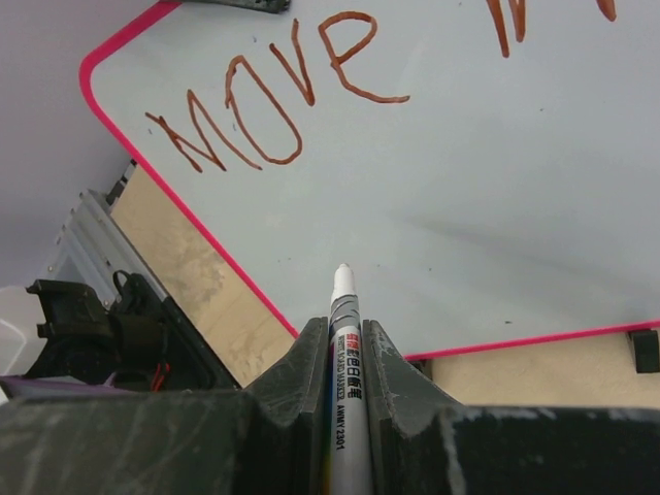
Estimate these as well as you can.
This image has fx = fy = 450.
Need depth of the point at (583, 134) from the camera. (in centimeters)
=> About 19.7 cm
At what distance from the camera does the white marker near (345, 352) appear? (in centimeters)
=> About 10.8 cm
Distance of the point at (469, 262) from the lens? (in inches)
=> About 10.2 in
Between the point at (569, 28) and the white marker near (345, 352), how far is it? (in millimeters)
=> About 159 mm
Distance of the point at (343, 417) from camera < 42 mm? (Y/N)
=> N
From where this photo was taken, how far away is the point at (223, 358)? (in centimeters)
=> About 47.4 cm
